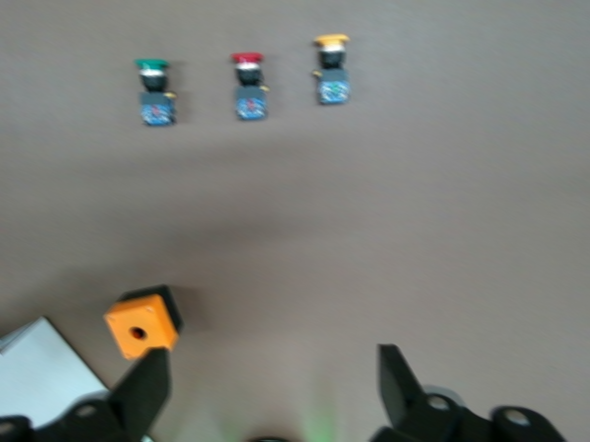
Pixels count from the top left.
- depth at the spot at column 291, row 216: 0.521 metres
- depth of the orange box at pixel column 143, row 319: 0.505 metres
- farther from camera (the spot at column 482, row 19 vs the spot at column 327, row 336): the spot at column 327, row 336
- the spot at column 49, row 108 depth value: 0.470 metres
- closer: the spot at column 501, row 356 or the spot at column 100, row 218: the spot at column 100, row 218
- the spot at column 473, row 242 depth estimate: 0.535 metres
